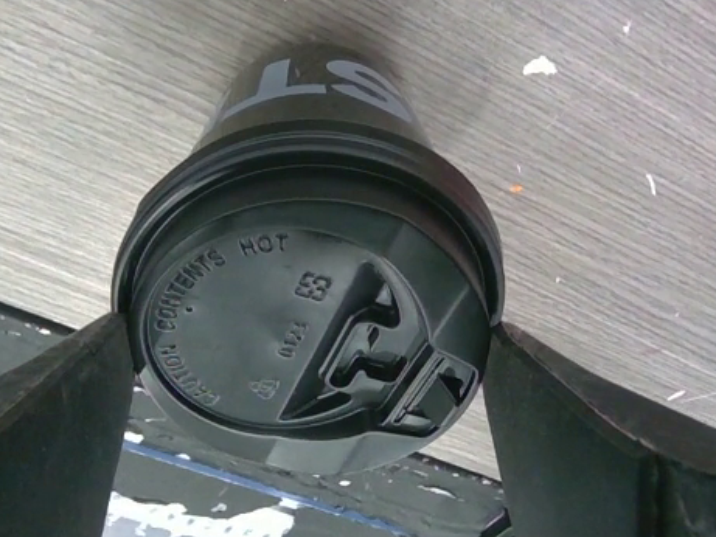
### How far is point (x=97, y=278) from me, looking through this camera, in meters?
0.268m

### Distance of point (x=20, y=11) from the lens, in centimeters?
19.8cm

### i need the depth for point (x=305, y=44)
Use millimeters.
205mm

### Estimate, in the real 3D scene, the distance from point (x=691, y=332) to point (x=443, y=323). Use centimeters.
20.2cm

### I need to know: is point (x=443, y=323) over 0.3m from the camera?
no

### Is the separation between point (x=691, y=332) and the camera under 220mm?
no

